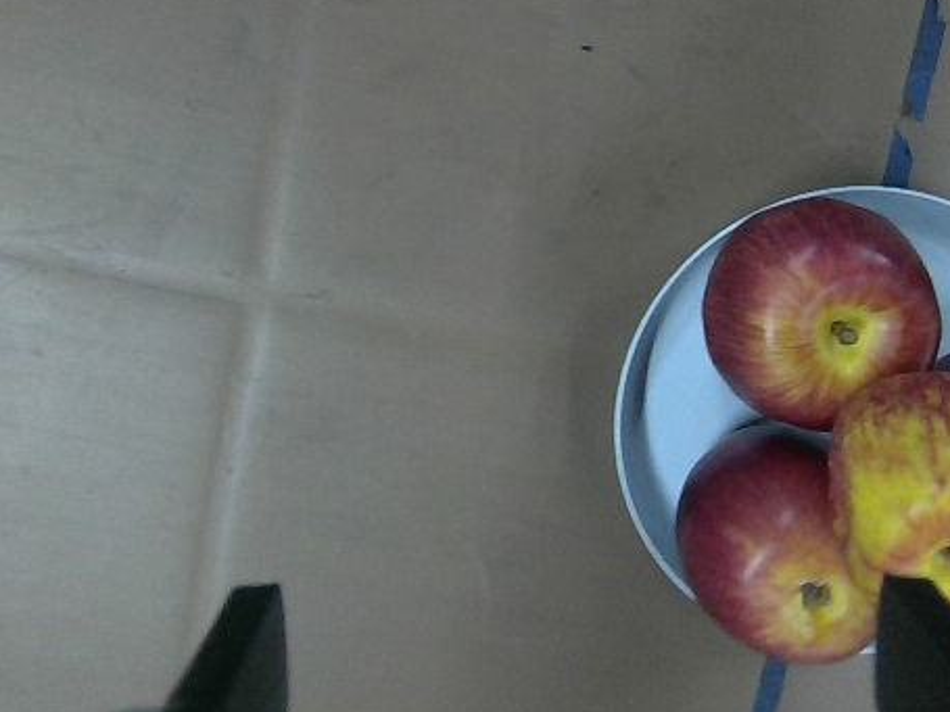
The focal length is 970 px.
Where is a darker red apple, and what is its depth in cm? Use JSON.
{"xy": [765, 566], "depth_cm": 31.8}
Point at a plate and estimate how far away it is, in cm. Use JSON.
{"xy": [677, 408], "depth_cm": 37.0}
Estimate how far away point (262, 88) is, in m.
0.363
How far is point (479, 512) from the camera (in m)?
0.384
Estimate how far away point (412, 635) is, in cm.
39.1
